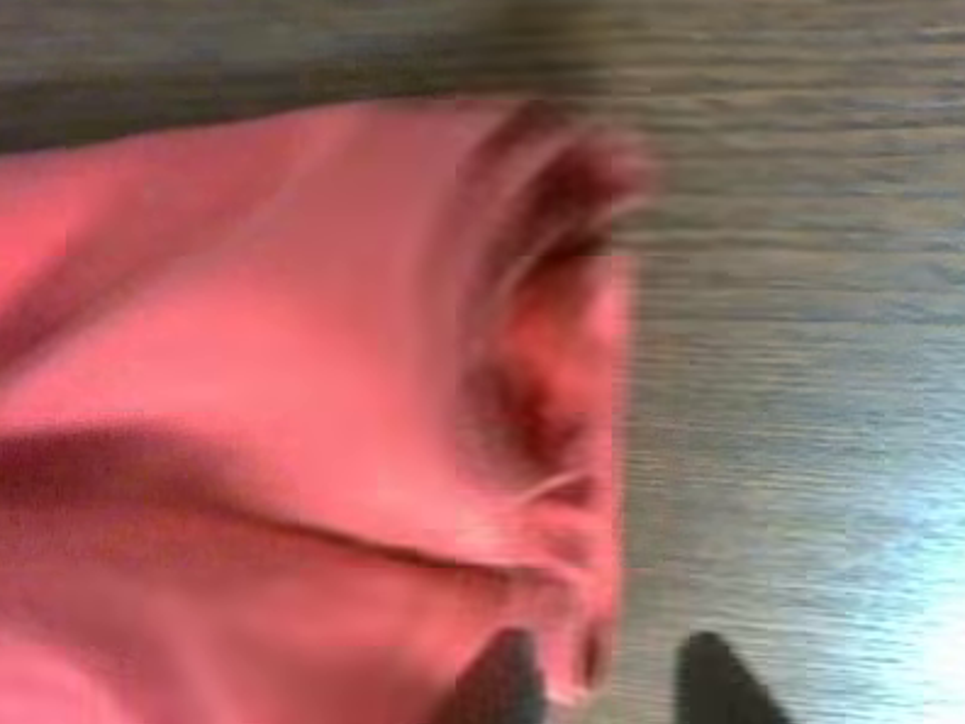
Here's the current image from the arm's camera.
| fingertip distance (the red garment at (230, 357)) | 10.1 cm |
